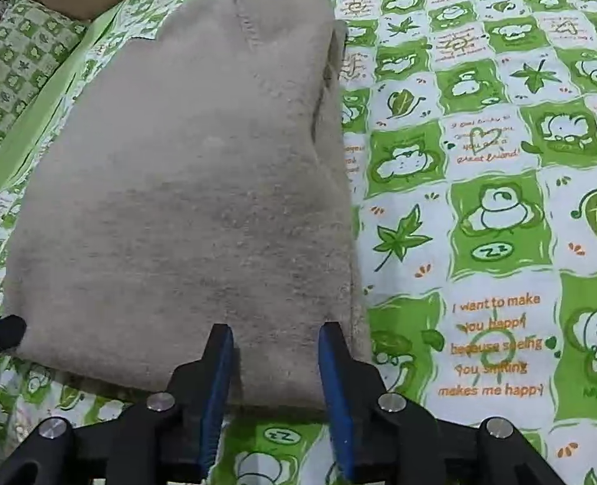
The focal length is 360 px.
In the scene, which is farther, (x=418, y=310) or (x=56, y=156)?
(x=56, y=156)

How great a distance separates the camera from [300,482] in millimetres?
109

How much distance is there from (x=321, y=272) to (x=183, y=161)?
7.9 centimetres

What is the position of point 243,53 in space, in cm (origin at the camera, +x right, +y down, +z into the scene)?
(-3.2, -11.4, 19.6)

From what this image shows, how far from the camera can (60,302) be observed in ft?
0.51

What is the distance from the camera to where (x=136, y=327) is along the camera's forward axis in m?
0.14

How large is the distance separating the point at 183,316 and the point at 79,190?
3.93 inches

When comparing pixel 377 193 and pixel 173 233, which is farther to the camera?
pixel 377 193

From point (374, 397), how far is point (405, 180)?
0.347 ft

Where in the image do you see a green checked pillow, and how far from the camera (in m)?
(1,69), 0.469 m

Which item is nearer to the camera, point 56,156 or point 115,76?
point 56,156

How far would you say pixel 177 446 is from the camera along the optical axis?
2.61 inches

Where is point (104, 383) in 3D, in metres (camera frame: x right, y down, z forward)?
(-0.099, 0.074, 0.158)

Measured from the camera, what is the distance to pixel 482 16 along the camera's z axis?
0.20 metres

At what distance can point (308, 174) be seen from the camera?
133mm

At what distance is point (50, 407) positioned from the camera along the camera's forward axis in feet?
0.53

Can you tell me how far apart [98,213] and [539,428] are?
19.7 centimetres

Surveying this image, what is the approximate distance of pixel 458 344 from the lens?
0.10 meters
